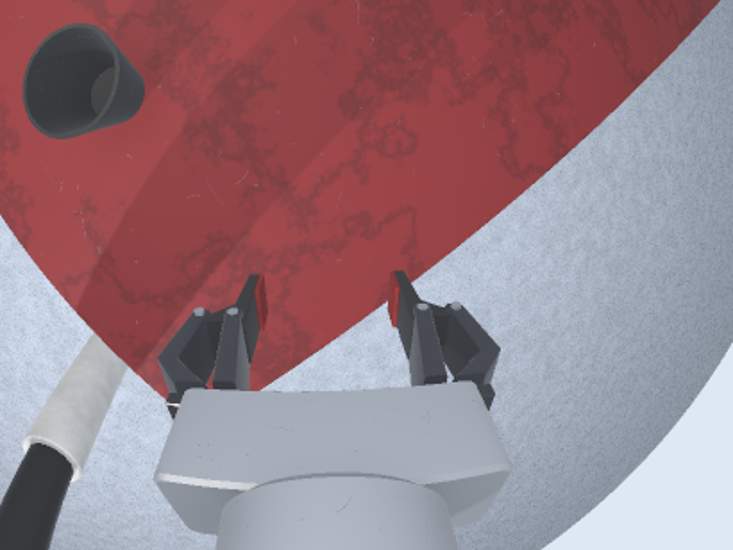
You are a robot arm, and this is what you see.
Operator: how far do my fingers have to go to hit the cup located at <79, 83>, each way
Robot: 194 mm left / 128 mm up / 94 mm forward
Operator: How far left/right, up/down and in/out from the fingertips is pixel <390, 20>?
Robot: 59 mm right / 170 mm up / 168 mm forward
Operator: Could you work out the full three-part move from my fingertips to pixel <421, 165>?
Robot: 87 mm right / 38 mm up / 158 mm forward
